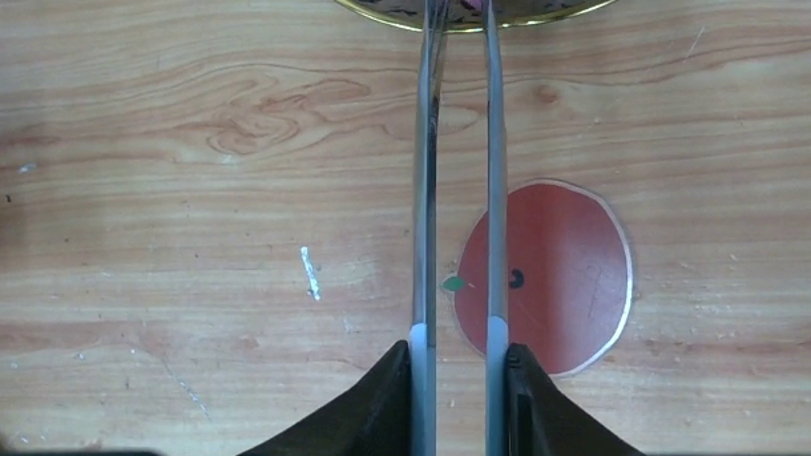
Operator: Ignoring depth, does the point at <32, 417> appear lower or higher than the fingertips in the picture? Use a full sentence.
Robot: The point at <32, 417> is lower in the picture.
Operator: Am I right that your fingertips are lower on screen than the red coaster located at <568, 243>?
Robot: Yes.
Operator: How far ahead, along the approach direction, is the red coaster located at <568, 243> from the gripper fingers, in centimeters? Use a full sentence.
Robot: Moving straight along its axis, the tool tip reaches the level of the red coaster located at <568, 243> after 9.7cm.
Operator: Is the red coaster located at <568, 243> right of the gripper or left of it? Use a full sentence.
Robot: With respect to the fingers, the red coaster located at <568, 243> is located on the right.
